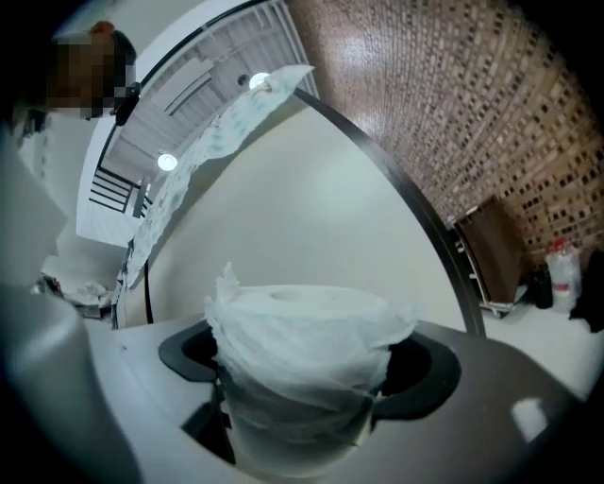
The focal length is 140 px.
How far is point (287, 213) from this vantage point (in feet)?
0.615

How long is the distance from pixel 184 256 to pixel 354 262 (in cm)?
37.8

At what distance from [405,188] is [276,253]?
17.4cm

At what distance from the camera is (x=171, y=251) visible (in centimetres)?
34.0

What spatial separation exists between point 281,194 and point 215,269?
0.571 feet

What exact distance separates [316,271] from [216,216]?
0.229m

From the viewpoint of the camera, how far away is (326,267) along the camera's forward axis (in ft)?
0.497

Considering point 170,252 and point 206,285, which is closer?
point 206,285

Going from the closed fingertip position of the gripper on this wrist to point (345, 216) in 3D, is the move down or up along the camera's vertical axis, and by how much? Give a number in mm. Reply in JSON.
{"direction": "up", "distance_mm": 81}

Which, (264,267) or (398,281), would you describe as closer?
(398,281)

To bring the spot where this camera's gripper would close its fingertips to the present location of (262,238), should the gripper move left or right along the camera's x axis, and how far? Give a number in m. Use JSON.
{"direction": "left", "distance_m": 0.048}

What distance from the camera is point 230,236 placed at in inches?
8.92

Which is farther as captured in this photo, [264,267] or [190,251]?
[190,251]

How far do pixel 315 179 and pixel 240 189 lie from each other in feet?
0.485

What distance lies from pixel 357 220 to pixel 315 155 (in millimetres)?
118

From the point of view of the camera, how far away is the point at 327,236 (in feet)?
0.518

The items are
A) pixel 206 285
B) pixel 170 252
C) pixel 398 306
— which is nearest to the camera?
pixel 398 306

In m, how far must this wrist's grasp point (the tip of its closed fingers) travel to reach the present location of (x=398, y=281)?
0.102

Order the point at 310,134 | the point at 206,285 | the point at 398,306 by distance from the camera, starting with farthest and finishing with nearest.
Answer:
the point at 206,285
the point at 310,134
the point at 398,306

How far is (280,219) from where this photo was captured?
19.0 cm

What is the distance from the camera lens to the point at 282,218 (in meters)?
0.189

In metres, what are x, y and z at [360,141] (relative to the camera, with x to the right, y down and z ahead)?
(0.082, -0.139, 0.166)

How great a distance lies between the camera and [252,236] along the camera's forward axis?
20.5 cm

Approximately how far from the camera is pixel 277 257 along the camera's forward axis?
0.179m

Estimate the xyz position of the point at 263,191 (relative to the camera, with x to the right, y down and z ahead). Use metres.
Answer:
(-0.061, -0.079, 0.216)

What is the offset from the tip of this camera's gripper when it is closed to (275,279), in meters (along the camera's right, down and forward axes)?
(-0.027, -0.005, 0.068)

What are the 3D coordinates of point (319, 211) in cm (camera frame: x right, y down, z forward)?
(2.1, -3.6, 16.8)
